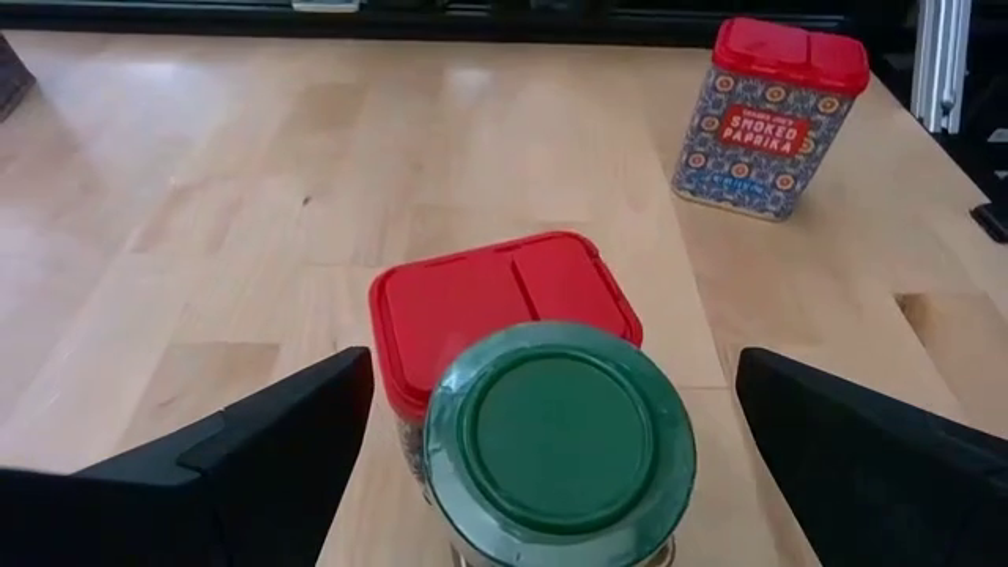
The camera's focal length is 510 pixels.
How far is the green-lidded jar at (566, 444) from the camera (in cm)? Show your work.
Real size ≈ 4.3 cm
Opposite edges: (424, 444), (693, 444)
Size in the image = 693 - 424 = 269 px
Depth = focal length × real size / size in the image = 510 × 4.3 / 269 = 8.2 cm
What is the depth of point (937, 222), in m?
0.277
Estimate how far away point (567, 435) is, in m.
0.080
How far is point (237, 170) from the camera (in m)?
0.290
